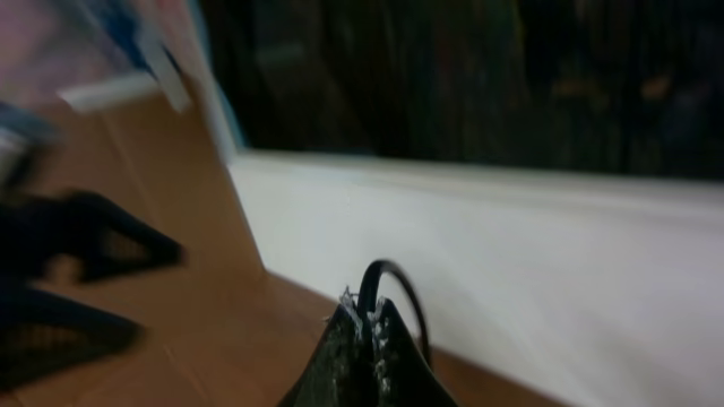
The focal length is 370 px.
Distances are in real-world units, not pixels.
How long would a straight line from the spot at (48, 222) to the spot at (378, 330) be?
Roughly 246 millimetres in a straight line.
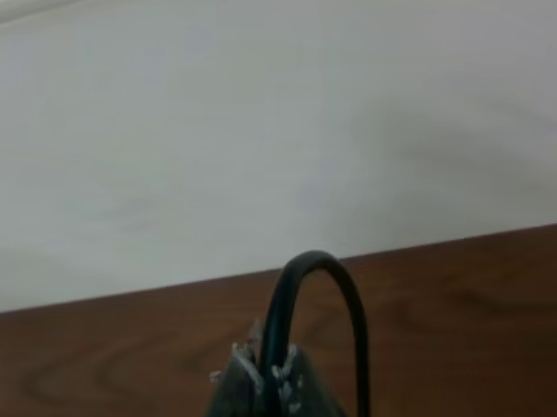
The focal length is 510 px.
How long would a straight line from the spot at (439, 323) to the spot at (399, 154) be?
Roughly 179 millimetres in a straight line.
